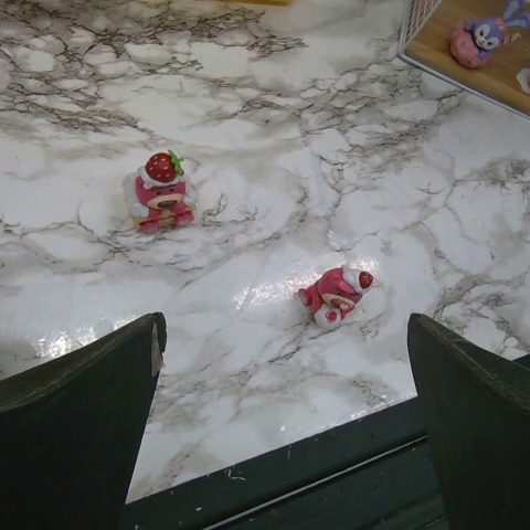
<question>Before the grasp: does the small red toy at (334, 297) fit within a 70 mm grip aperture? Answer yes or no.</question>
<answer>yes</answer>
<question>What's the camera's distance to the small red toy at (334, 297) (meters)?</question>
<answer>0.343 m from the camera.</answer>
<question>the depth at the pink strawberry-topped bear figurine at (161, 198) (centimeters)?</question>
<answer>It's about 31.8 cm away.</answer>
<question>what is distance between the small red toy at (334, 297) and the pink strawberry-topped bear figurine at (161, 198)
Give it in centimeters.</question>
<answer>Looks like 15.1 cm.</answer>
